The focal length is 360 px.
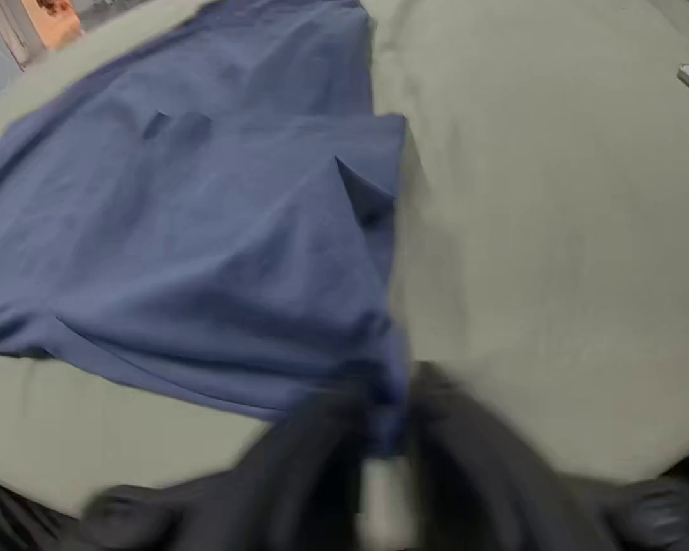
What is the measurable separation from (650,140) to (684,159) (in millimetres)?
25

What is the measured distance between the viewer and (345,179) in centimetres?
16.1

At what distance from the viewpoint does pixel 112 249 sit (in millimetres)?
190

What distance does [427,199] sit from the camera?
16.7cm

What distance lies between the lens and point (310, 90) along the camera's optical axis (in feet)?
0.739

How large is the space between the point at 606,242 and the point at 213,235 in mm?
181

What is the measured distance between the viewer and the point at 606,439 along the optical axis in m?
0.098

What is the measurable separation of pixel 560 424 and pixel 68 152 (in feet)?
1.409

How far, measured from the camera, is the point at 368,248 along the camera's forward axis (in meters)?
0.155

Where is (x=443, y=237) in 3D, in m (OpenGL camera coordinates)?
(0.043, 0.016, -0.155)

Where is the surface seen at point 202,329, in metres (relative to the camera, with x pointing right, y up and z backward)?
(-0.055, -0.022, -0.136)

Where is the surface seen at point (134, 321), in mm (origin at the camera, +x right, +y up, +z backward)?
(-97, -24, -151)

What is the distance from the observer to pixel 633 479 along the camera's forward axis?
3.40 inches

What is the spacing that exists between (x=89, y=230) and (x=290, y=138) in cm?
14.4

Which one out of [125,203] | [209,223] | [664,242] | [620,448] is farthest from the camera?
[125,203]

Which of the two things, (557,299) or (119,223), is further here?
(119,223)

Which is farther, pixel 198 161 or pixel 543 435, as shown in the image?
pixel 198 161

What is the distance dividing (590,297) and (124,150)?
30.1cm

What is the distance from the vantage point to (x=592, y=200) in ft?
0.475

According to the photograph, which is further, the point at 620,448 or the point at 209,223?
the point at 209,223

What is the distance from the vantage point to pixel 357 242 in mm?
137

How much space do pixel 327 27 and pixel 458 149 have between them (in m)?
0.182

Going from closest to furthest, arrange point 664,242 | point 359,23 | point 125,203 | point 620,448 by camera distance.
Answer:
1. point 620,448
2. point 664,242
3. point 125,203
4. point 359,23
